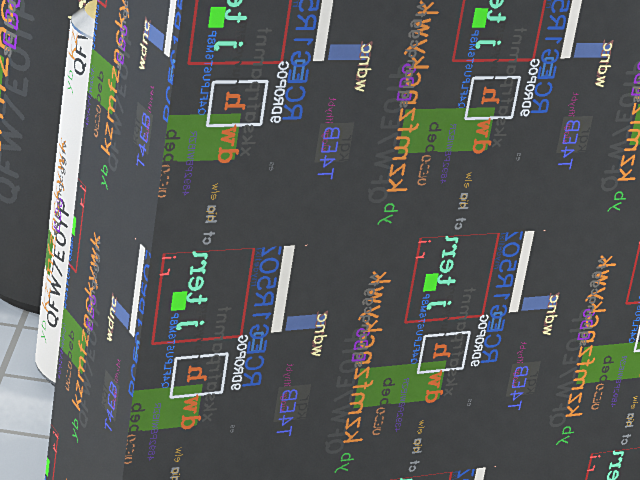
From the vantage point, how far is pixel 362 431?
574 mm

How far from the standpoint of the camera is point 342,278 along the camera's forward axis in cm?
54.8

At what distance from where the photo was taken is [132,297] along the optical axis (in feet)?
1.732

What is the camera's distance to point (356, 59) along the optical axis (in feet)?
1.708

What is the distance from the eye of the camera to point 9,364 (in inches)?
27.35

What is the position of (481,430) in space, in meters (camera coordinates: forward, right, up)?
(0.596, 0.049, -0.058)

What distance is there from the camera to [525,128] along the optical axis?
21.92 inches

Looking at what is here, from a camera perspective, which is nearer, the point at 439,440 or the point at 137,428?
the point at 137,428

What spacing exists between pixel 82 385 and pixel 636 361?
0.576 ft

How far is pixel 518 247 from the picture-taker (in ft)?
1.882

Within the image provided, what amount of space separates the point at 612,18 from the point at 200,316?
5.69 inches

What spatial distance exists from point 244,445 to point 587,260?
0.390 feet

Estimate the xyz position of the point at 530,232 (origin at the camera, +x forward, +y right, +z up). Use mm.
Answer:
(573, 62, 2)

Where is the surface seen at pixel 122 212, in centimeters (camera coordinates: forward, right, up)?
(53.1, -5.4, 0.7)

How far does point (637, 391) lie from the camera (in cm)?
62.1

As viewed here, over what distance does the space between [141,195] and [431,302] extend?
98 millimetres

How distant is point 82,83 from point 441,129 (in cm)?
14.7

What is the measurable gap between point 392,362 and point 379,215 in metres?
0.049

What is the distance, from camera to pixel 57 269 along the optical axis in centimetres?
66.4

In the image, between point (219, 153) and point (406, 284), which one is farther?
point (406, 284)
